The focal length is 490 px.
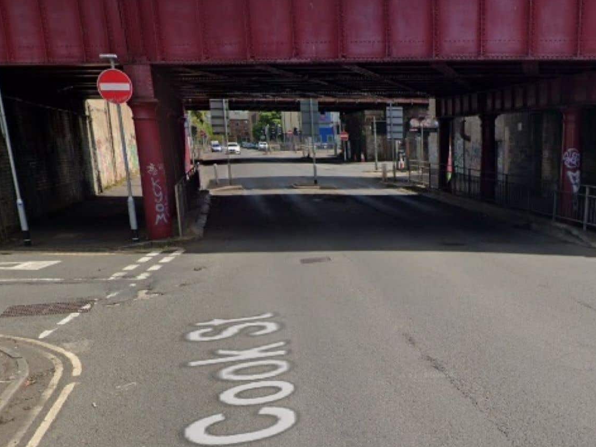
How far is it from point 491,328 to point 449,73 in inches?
432

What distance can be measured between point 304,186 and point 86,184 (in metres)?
11.5

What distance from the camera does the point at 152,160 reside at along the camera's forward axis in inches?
528

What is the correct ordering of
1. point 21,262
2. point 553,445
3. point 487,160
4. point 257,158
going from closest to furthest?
point 553,445 < point 21,262 < point 487,160 < point 257,158

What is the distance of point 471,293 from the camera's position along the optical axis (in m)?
7.77

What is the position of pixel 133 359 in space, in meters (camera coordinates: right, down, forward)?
(-1.86, 1.54, 6.14)

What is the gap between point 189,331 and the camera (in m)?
6.89

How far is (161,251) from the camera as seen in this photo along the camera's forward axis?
12740mm

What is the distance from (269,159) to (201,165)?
11.3 m

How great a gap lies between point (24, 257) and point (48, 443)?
29.9 feet

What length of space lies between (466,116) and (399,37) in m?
12.0

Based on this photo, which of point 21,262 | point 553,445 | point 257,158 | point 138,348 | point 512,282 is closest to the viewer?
point 553,445

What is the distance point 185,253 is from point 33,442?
7.94 metres

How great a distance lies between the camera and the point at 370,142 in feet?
187

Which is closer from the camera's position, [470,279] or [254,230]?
[470,279]

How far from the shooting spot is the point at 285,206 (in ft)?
70.4

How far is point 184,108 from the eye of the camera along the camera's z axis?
1175 inches

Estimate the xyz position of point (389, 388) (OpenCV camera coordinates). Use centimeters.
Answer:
(91, 161, 486)

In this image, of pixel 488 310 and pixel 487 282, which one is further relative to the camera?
pixel 487 282

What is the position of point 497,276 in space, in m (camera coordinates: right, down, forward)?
(3.71, 1.00, 8.84)

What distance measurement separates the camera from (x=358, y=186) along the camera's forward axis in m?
30.4

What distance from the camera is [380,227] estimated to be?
15.3 m

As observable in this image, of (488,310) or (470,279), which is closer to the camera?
(488,310)
